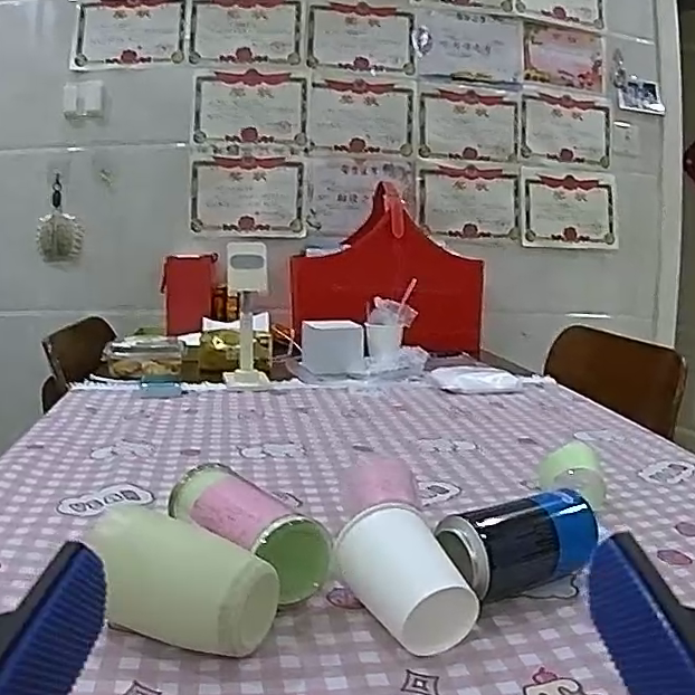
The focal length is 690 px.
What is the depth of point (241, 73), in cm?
152.5
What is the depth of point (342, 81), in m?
1.563
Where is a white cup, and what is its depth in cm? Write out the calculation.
Pixel: (396, 569)
Opposite edges: (366, 607), (444, 554)
Size in pixels = sqrt((444 - 366)^2 + (607 - 554)^2) = 94 px
Physical size ≈ 5.8 cm
Depth = focal length * physical size / size in pixels = 690 * 5.8 / 94 = 42.6 cm
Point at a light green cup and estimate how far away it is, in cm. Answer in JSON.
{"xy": [191, 589], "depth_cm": 36.3}
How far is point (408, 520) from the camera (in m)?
0.441
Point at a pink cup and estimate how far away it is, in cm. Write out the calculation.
Pixel: (378, 478)
Opposite edges: (341, 490), (414, 479)
Size in pixels = sqrt((414 - 341)^2 + (490 - 479)^2) = 74 px
Physical size ≈ 6.0 cm
Depth = focal length * physical size / size in pixels = 690 * 6.0 / 74 = 55.9 cm
